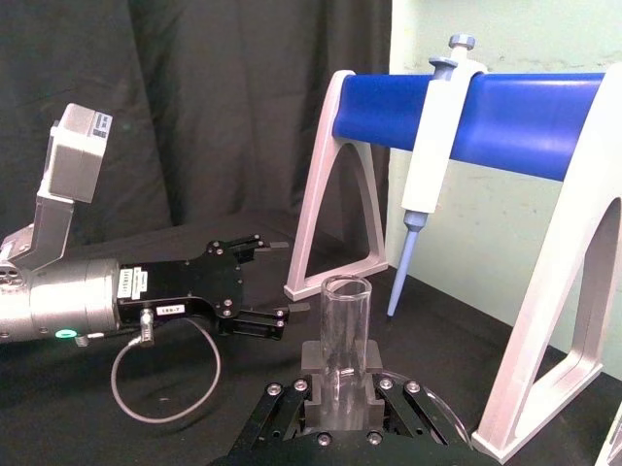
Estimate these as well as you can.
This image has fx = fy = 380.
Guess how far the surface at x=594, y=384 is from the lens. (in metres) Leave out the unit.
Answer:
0.361
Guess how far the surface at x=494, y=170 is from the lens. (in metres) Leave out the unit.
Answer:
0.719
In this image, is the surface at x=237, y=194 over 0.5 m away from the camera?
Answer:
Yes
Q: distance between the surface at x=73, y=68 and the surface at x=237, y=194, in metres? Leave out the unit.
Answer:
0.346
